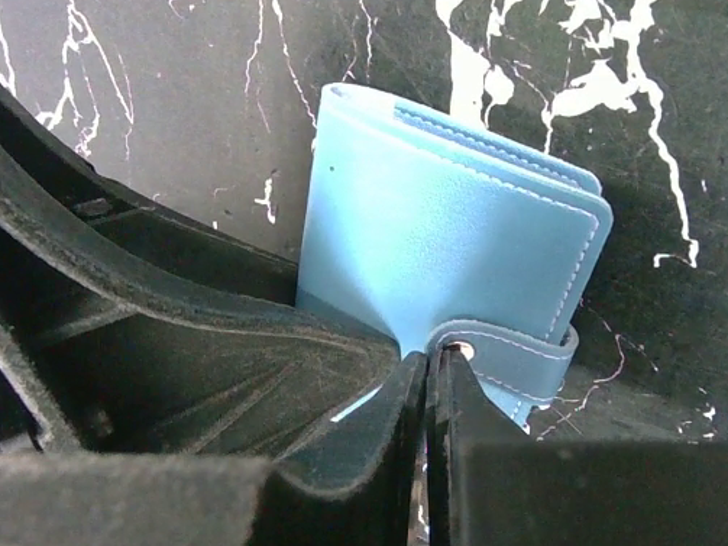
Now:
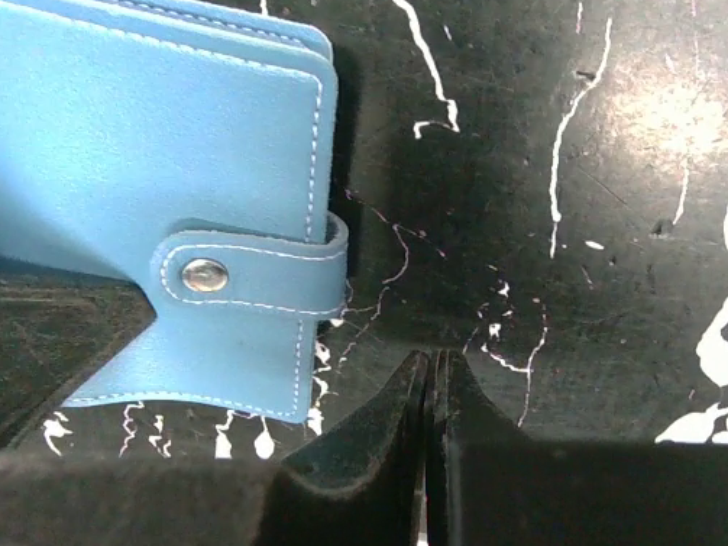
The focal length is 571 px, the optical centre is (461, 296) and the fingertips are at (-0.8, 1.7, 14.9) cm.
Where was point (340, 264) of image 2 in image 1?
[565, 363]
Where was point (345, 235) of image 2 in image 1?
[576, 341]
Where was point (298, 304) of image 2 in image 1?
[523, 388]
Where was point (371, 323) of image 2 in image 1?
[573, 414]
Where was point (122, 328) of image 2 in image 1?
[377, 375]
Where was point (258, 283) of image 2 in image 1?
[497, 364]
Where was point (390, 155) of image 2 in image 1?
[626, 276]
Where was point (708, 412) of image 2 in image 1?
out of view
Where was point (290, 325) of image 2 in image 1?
[510, 400]
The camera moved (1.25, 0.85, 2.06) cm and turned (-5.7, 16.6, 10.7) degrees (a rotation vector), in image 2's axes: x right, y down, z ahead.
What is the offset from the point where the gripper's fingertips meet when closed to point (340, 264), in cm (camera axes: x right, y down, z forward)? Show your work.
Same point in image 1: (565, 363)
Lens distortion: small
With the camera's turn undone = (565, 363) rotated by (5.7, -16.6, -10.7) degrees = (404, 301)
Parallax in x = 404 - 340 = 64 px
Pixels from centre = 404 - 461 = -57 px
Depth = (focal length * move right - pixels from centre * move ahead) / parallax = (571 * 1.25 - (-57) * 2.06) / 64 = (713.75 - (-117.42)) / 64 = 831.17 / 64 = 13.0 cm
Right of the camera = (x - centre x) * depth / focal length = (340 - 461) * 13.0 / 571 = -2.8 cm
Down from the camera = (y - centre y) * depth / focal length = (264 - 296) * 13.0 / 571 = -0.7 cm
Offset = (right, down, depth) - fingertips = (-2.8, -0.7, 13.0) - (-0.8, 1.7, 14.9) = (-2.0, -2.4, -1.9) cm
If I closed now, would that point be between the fingertips? no
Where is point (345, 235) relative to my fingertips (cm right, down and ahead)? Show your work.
Same point in image 1: (576, 341)
Lens distortion: small
With the camera's turn undone = (576, 341) rotated by (5.7, -16.6, -10.7) degrees = (411, 277)
Parallax in x = 411 - 345 = 66 px
Pixels from centre = 411 - 461 = -50 px
Depth = (focal length * move right - pixels from centre * move ahead) / parallax = (571 * 1.25 - (-50) * 2.06) / 66 = (713.75 - (-103)) / 66 = 816.75 / 66 = 12.4 cm
Right of the camera = (x - centre x) * depth / focal length = (345 - 461) * 12.4 / 571 = -2.5 cm
Down from the camera = (y - centre y) * depth / focal length = (235 - 296) * 12.4 / 571 = -1.3 cm
Offset = (right, down, depth) - fingertips = (-2.5, -1.3, 12.4) - (-0.8, 1.7, 14.9) = (-1.7, -3.0, -2.5) cm
If I closed now, would that point be between the fingertips? no
